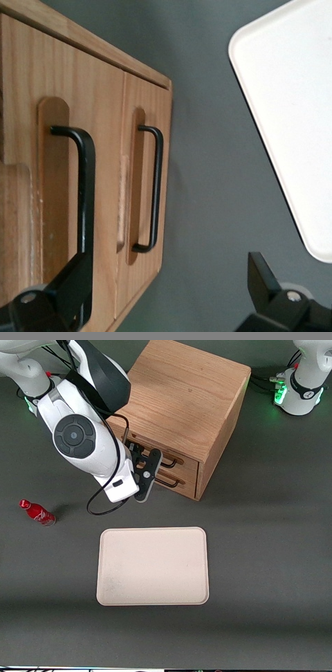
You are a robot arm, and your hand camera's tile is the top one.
Input: Could you estimate how far the surface at (250, 274) is from the camera?
Output: ~13 centimeters
Input: How far does the surface at (120, 82) lie from the point of view of this shot?
Output: ~29 centimeters
Input: how far away is the surface at (4, 36) from the camera in this shot
Output: ~16 centimeters
Input: how far apart the surface at (57, 23) and the surface at (47, 315)
Output: ~20 centimeters
Input: Please report the distance between the lens and the surface at (7, 110).
Output: ~17 centimeters
